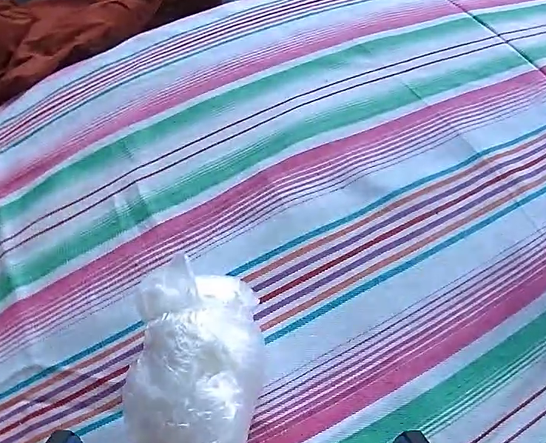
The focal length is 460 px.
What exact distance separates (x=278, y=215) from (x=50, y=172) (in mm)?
129

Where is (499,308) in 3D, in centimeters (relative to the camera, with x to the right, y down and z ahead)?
(9.2, 3.1, 16.5)

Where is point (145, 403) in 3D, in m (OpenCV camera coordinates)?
(-0.037, 0.052, 0.121)

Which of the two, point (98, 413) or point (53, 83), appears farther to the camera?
point (53, 83)

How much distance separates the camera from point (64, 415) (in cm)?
15.4

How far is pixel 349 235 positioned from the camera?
189 mm

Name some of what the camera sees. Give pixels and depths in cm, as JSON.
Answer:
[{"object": "large white plastic wad", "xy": [195, 392], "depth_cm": 12.1}, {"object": "striped bedsheet", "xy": [395, 148], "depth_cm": 21.4}]

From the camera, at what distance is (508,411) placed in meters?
0.141

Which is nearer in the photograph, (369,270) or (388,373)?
(388,373)

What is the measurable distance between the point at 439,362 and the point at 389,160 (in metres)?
0.097

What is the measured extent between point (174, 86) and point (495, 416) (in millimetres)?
233

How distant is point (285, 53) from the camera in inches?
10.40

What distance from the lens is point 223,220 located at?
199mm

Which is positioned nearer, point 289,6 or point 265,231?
point 265,231

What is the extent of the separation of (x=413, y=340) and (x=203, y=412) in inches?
3.34

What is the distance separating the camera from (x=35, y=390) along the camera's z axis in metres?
0.160

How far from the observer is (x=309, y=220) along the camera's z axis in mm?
194

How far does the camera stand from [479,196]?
0.196 meters
